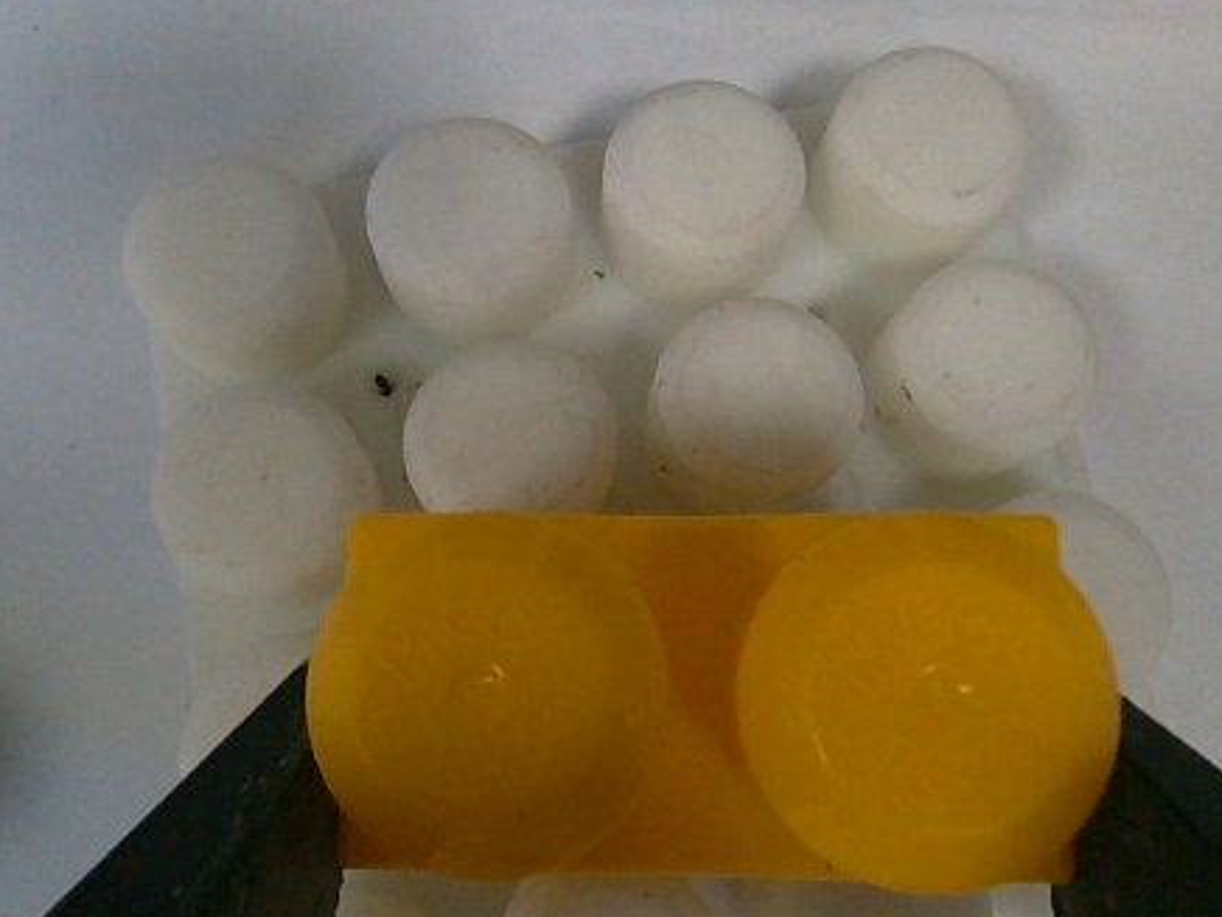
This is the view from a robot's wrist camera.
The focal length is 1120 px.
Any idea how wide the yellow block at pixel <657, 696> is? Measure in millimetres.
About 29 mm across.
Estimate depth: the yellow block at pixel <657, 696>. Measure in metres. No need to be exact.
It's 0.08 m away.
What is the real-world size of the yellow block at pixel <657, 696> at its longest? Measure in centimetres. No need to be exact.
6 cm.
